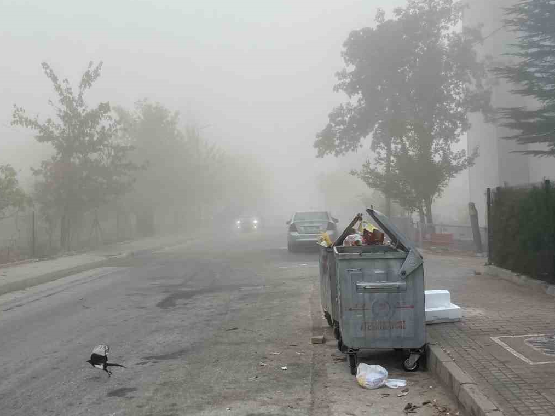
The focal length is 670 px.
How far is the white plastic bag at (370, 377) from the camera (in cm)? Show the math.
Edge pixels: (355, 376), (388, 376)
Actual size ≈ 32.7 cm
Size in pixels = 388 - 355 = 33 px
Depth = focal length * actual size / size in pixels = 670 * 32.7 / 33 = 663.9 cm
